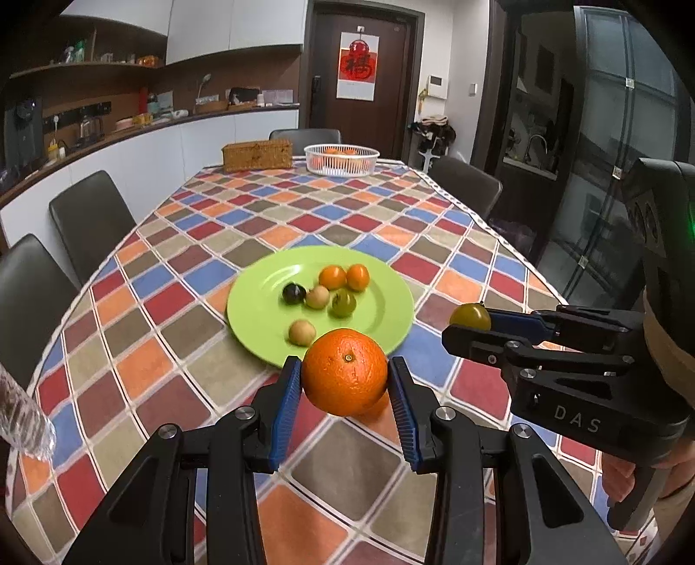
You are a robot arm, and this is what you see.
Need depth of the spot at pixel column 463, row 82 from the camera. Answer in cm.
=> approx. 145.3 cm
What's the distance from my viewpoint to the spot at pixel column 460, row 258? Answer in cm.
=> approx. 44.6 cm
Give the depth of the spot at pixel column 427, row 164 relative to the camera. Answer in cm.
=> approx. 192.0 cm
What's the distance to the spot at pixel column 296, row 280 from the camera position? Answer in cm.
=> approx. 35.0 cm
